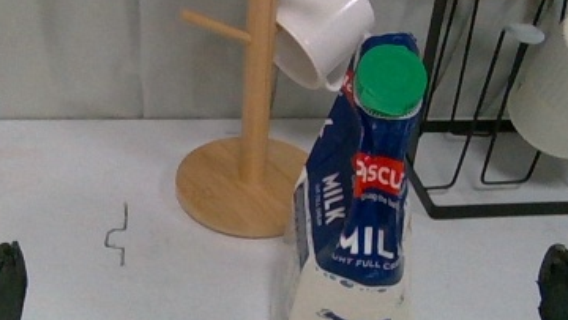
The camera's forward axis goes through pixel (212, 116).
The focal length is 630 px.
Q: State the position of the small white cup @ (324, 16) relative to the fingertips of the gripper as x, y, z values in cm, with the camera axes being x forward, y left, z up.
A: (34.8, -7.1, 9.3)
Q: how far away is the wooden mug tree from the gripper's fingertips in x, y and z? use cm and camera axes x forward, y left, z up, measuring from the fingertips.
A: (41.4, -1.0, -3.2)
